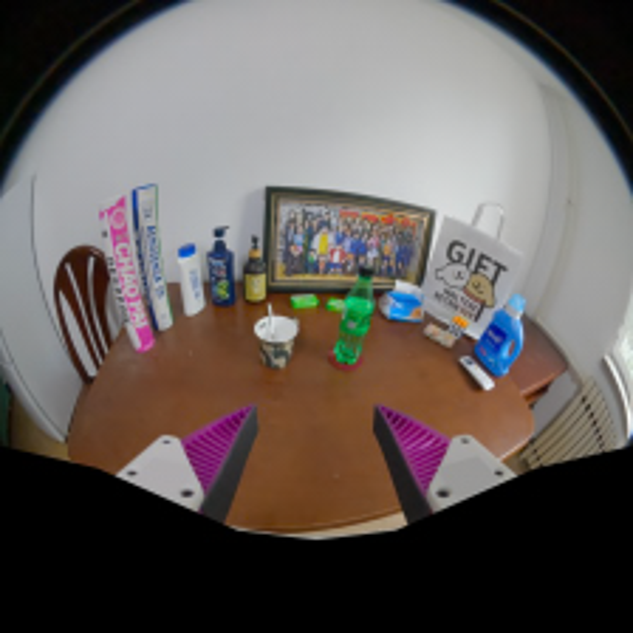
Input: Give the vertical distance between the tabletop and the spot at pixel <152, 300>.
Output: Its height is 103 mm.
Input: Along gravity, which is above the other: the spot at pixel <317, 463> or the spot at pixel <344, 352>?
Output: The spot at pixel <344, 352> is higher.
